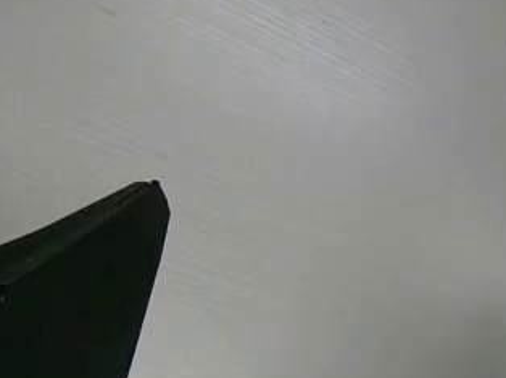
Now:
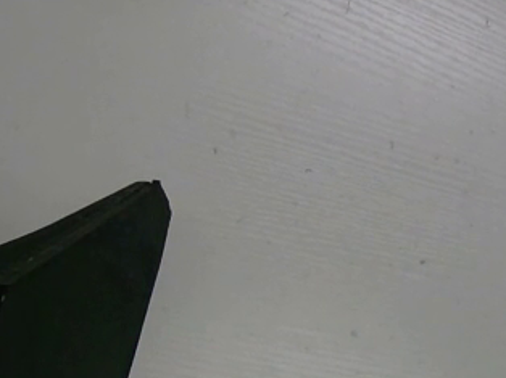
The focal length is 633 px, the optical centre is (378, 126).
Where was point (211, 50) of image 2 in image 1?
out of view
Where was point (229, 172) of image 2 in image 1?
out of view
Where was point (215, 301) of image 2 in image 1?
out of view
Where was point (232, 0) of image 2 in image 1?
out of view
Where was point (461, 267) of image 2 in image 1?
out of view
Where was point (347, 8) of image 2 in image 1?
out of view
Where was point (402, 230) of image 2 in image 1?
hidden
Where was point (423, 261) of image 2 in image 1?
out of view
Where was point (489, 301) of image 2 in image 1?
out of view
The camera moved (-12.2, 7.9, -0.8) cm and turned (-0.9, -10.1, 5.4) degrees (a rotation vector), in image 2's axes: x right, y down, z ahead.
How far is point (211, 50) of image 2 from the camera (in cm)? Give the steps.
Same point in image 1: out of view, so can't triangulate
Depth ≈ 32.1 cm
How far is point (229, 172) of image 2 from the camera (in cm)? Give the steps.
Same point in image 1: out of view, so can't triangulate
Depth ≈ 32.8 cm
